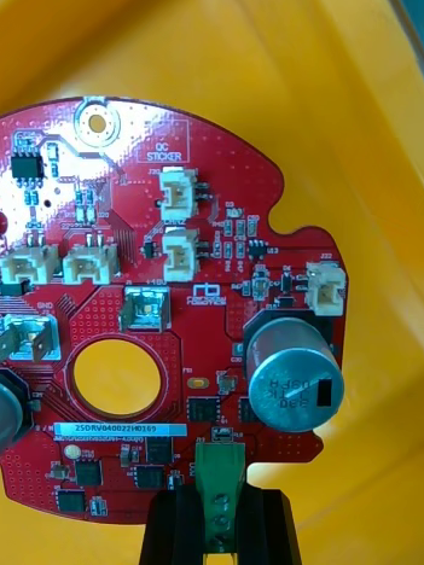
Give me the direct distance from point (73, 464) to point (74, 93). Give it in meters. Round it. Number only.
0.15
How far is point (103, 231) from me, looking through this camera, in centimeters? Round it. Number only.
10
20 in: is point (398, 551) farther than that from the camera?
no
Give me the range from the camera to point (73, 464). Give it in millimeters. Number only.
112
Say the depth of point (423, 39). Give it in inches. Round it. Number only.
7
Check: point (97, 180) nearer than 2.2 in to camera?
no
